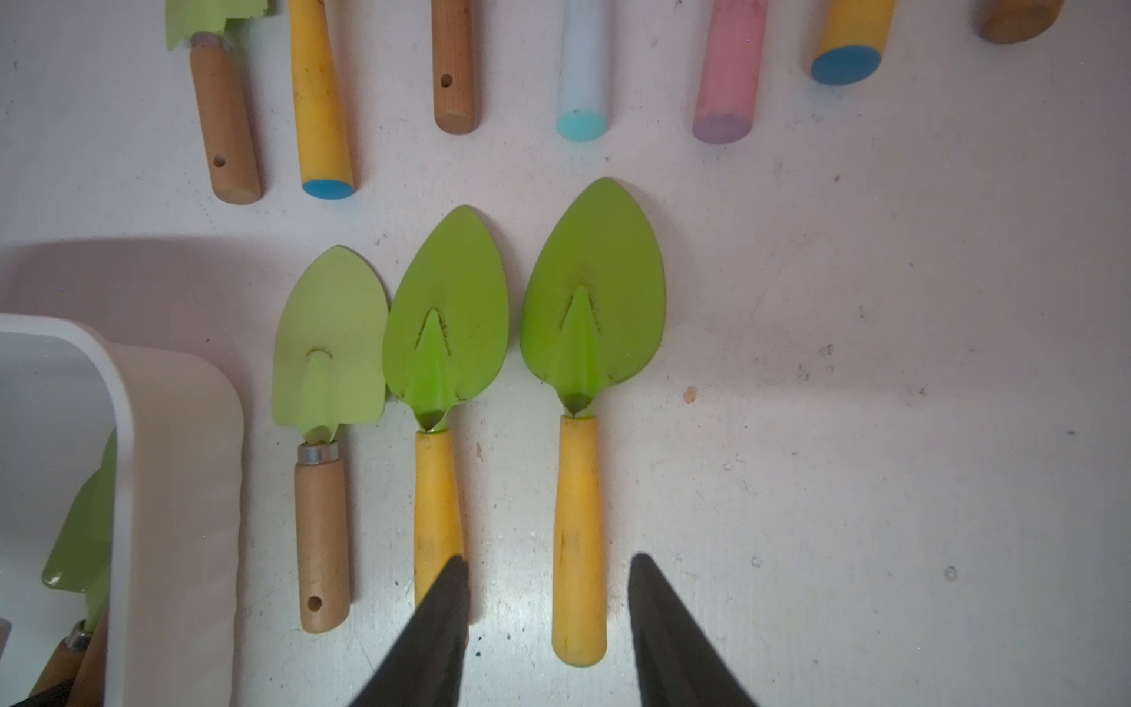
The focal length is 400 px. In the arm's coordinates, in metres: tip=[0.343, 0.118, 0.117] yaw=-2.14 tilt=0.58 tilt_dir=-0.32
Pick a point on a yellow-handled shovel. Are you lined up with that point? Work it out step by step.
Yellow-handled shovel: at (578, 519)
Spot straight below the gripper: (577, 495)
Error right in the image ≈ 0.000 m
Error up in the image ≈ -0.009 m
Image right, in the arm's axes = (cos(yaw), sin(yaw)) = (cos(-2.14), sin(-2.14)) = (-0.539, -0.842)
Image up, in the arm's axes = (-sin(yaw), cos(yaw)) = (0.842, -0.539)
Move = error right × image right + error up × image up = 0.000 × (-0.539, -0.842) + (-0.009) × (0.842, -0.539) = (-0.008, 0.005) m
New position = tip + move = (0.343, 0.118) + (-0.008, 0.005) = (0.335, 0.123) m
Length of the move = √((-0.008)² + 0.005²) = 0.009 m
Lined up (within 0.02 m)? 0.009 < 0.02, so yes
